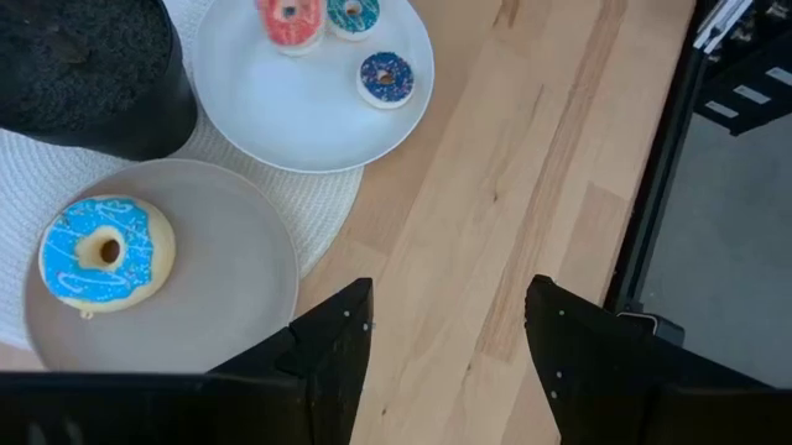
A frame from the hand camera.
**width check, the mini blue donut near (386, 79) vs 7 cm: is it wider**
no

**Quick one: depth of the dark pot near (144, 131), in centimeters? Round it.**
27

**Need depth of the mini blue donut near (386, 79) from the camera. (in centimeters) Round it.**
34

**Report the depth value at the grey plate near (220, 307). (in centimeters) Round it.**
31

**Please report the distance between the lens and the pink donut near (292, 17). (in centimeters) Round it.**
32

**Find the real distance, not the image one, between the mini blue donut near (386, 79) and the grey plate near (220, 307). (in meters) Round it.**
0.23

